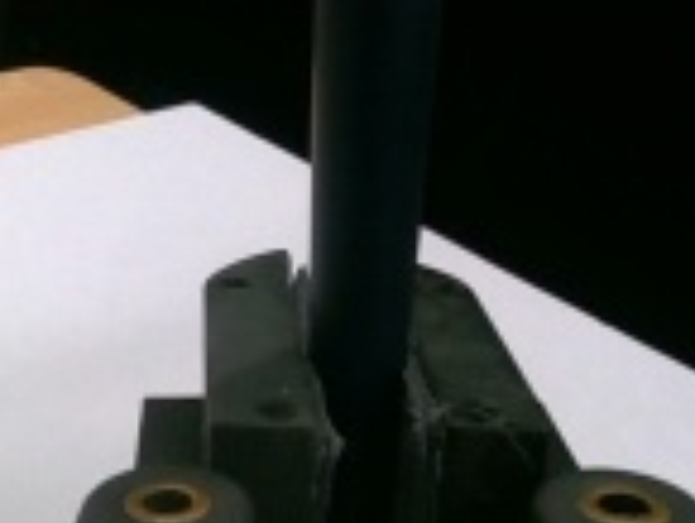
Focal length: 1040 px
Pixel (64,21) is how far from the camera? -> Approx. 1.398m
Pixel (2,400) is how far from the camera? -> Approx. 0.309m
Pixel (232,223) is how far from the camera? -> Approx. 0.458m
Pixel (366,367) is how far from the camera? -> Approx. 0.088m
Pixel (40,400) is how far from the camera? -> Approx. 0.316m
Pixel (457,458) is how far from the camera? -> Approx. 0.081m
